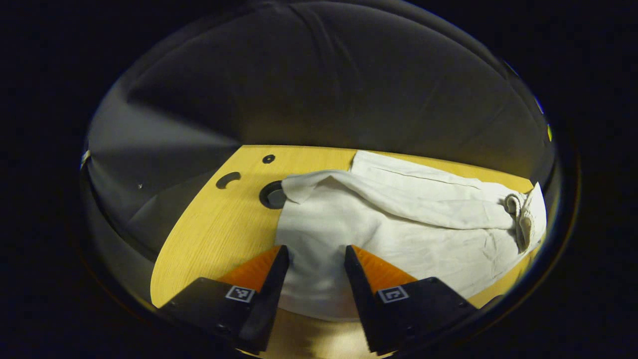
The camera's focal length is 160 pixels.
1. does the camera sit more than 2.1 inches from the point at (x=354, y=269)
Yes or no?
Yes.
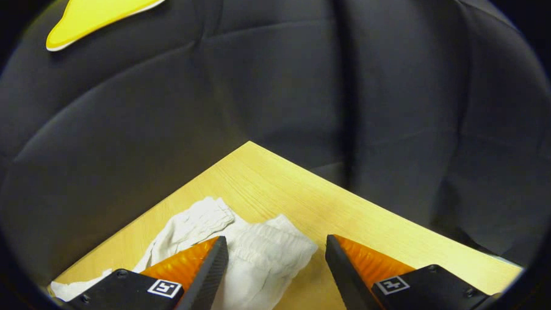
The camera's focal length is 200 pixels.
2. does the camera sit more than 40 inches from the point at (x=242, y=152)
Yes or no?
No.
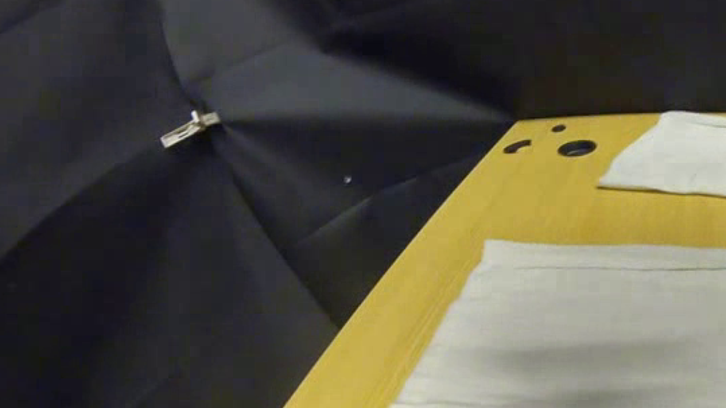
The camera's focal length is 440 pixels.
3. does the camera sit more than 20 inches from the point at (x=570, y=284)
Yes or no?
No.
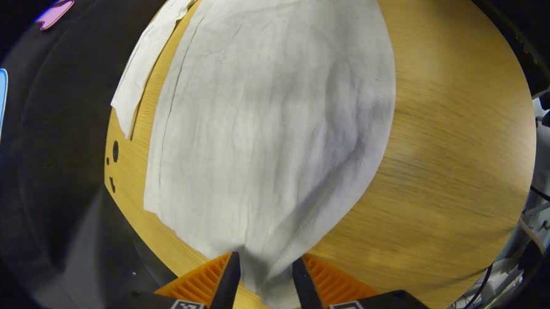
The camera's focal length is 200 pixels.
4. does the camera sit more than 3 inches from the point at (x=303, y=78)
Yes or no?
Yes.
